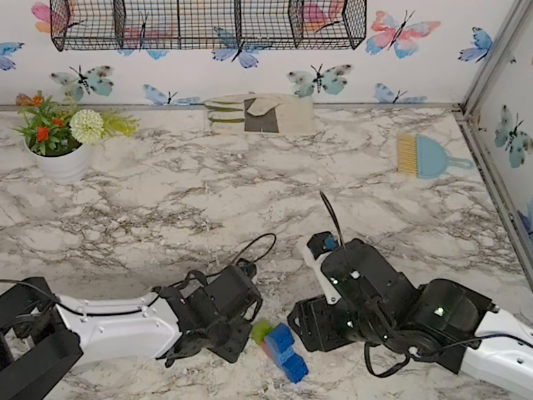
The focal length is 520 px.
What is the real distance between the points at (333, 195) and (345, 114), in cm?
25.2
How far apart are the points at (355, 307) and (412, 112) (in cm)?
76.7
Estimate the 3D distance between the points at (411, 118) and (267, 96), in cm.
33.8
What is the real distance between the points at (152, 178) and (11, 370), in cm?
67.5
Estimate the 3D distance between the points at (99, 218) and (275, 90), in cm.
51.3
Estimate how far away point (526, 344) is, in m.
0.493
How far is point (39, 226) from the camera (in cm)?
103.1
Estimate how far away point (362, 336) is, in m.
0.633
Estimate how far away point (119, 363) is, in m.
0.865
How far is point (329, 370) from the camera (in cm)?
85.7
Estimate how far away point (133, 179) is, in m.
1.109
